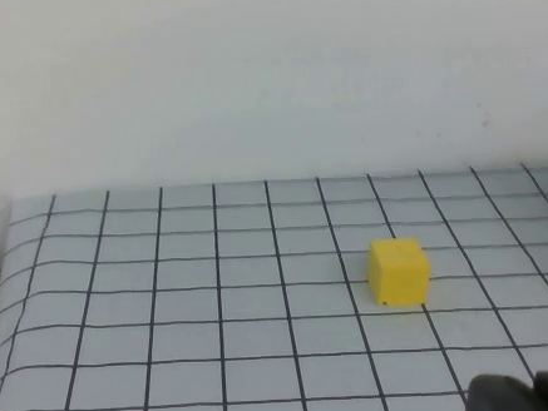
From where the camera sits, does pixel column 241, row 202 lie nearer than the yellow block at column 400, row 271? Nope
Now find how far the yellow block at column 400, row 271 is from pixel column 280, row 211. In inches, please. It's about 6.0 in.
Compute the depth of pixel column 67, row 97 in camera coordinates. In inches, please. 24.1 in or so.
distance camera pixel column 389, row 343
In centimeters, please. 48.9 cm or so.
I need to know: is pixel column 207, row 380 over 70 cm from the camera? Nope
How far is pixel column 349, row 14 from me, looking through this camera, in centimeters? Its depth is about 60.9 cm.
